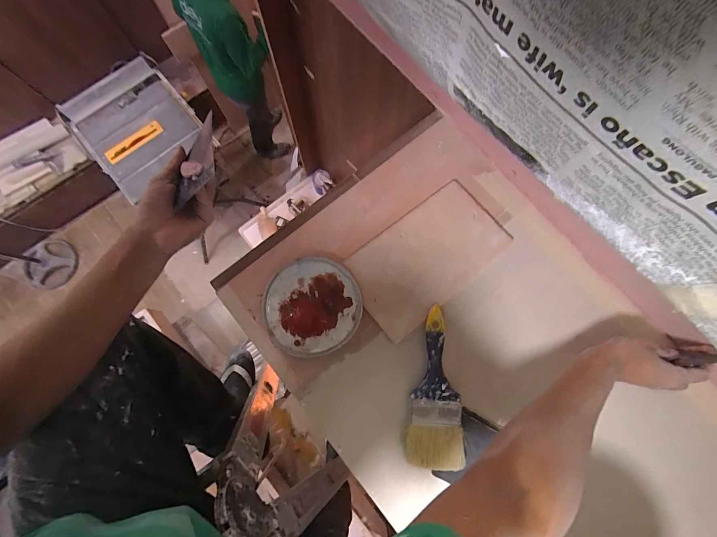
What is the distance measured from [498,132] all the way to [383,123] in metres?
1.175

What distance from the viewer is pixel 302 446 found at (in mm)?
2242

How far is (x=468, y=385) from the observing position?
19.66 inches

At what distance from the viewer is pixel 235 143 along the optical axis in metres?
2.260

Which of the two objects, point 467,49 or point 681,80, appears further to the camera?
point 467,49

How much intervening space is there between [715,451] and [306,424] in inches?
85.20

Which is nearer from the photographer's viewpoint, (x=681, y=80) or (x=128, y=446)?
(x=681, y=80)

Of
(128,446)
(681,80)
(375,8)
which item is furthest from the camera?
(128,446)

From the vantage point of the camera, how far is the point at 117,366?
0.430m

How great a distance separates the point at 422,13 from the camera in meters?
0.150

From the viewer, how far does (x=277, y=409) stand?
2212 mm

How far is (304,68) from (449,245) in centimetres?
91.5

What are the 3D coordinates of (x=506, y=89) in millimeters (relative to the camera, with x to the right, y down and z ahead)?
(65, -78, 142)

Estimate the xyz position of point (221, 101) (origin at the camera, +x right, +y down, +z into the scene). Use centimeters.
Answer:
(-78.6, -95.5, 186.1)

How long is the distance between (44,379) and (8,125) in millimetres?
2016

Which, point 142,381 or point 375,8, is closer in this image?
point 375,8

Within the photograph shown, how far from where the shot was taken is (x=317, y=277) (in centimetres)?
51.3

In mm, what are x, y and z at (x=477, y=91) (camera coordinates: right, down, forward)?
(58, -87, 159)

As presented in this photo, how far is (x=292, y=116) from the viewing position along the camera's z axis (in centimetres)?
144.5

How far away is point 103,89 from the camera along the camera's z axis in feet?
4.668

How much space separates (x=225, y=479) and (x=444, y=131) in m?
0.642

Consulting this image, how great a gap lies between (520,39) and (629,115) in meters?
0.046

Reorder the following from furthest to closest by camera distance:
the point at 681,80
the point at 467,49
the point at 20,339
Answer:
the point at 20,339
the point at 467,49
the point at 681,80
